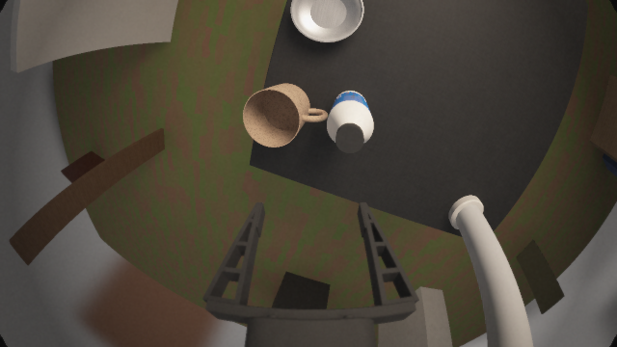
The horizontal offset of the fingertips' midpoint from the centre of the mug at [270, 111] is 9.3 centimeters.
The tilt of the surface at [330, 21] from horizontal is 0 degrees.
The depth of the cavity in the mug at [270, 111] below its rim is 7.8 centimeters.
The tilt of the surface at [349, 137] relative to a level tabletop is 0 degrees.
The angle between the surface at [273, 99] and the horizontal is 0 degrees.
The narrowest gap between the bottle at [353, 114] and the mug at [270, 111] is 0.6 centimeters.
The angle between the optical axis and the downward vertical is 31 degrees.
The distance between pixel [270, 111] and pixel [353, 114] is 19.7 centimeters.
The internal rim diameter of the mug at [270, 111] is 8.8 centimeters.
